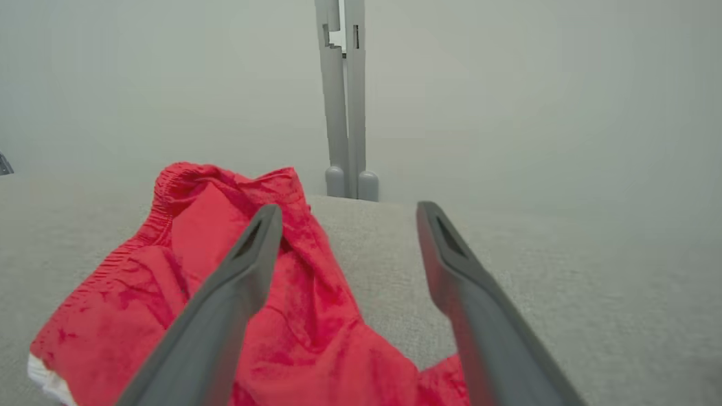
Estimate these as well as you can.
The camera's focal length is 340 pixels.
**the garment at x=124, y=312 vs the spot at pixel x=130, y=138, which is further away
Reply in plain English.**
The spot at pixel x=130, y=138 is more distant.

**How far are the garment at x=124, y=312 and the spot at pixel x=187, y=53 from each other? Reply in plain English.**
Around 59.6 cm.

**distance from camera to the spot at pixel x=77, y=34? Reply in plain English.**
Depth: 62.6 cm.

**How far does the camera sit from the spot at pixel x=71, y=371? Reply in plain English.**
Approximately 14.6 cm.

